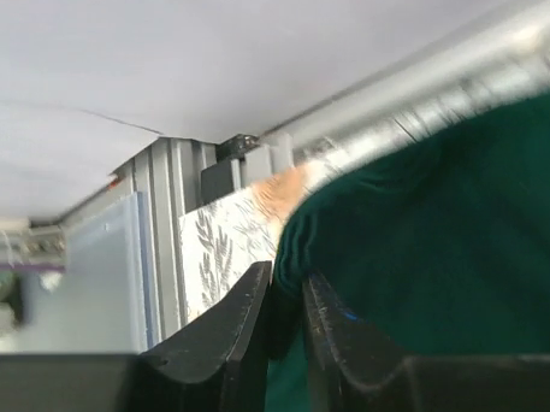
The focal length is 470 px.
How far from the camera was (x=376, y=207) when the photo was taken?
0.157 meters

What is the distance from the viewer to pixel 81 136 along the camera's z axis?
29.0 cm

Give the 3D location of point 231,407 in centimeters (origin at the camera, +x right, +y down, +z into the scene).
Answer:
(-0.6, 2.6, 6.1)

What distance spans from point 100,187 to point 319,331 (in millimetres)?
352

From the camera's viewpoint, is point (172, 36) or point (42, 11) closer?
point (42, 11)

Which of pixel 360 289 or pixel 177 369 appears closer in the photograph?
pixel 177 369

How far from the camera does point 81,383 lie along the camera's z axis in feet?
0.106

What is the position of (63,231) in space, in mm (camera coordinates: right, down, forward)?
(-224, 28, 504)

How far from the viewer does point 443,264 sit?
0.167 metres

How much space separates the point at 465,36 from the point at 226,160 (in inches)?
6.20

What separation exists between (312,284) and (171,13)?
11.7 centimetres

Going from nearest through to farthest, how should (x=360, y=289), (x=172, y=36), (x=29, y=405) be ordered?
(x=29, y=405) → (x=360, y=289) → (x=172, y=36)

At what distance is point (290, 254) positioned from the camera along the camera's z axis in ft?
0.462

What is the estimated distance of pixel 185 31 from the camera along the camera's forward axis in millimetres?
189

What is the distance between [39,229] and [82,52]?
0.374 metres

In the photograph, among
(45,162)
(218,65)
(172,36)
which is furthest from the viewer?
(45,162)

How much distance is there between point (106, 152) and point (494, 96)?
24.6 cm

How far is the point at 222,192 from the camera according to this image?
0.296 meters

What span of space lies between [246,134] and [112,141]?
0.084 metres

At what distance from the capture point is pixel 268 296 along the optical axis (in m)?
0.134

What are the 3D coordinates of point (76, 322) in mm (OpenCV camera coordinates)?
(-191, 112, 455)

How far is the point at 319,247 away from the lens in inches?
5.74
